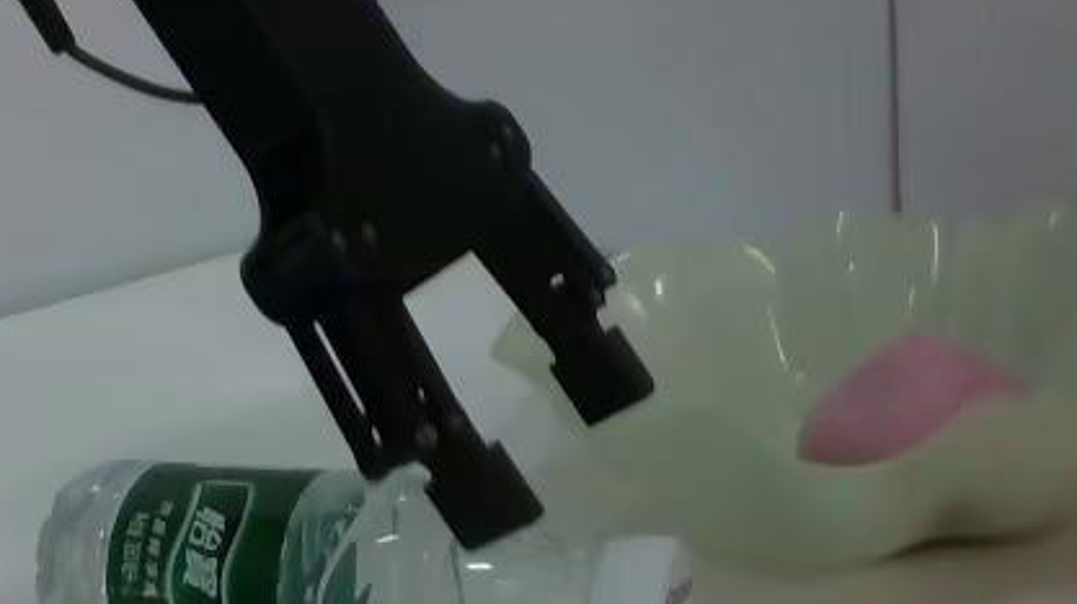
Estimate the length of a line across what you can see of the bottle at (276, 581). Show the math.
Physical size: about 18.1 cm
Opposite edges: (38, 572), (691, 598)
Size in pixels = sqrt((691 - 38)^2 + (598 - 572)^2) = 654 px
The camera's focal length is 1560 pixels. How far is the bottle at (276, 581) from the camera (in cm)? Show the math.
Depth = focal length * physical size / size in pixels = 1560 * 18.1 / 654 = 43.2 cm
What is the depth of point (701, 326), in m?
0.568
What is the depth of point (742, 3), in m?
0.655
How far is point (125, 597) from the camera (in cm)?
42.7
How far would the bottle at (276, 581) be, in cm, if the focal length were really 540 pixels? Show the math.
Depth = focal length * physical size / size in pixels = 540 * 18.1 / 654 = 14.9 cm
